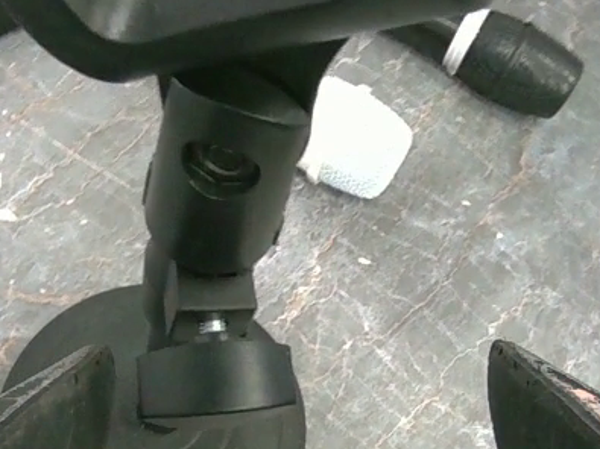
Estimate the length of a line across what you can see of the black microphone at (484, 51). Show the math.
Real size ≈ 4.1 cm
Edge pixels: (464, 83), (507, 16)
Size in the image = √((507 - 464)² + (83 - 16)²) = 80 px
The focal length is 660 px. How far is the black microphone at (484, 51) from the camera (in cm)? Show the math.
Distance from the camera = focal length × real size / size in the image = 660 × 4.1 / 80 = 33.8 cm
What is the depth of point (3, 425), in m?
0.098
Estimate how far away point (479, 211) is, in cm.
34.4
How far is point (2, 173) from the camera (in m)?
0.281
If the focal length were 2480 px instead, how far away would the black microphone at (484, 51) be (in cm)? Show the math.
Distance from the camera = focal length × real size / size in the image = 2480 × 4.1 / 80 = 127.1 cm
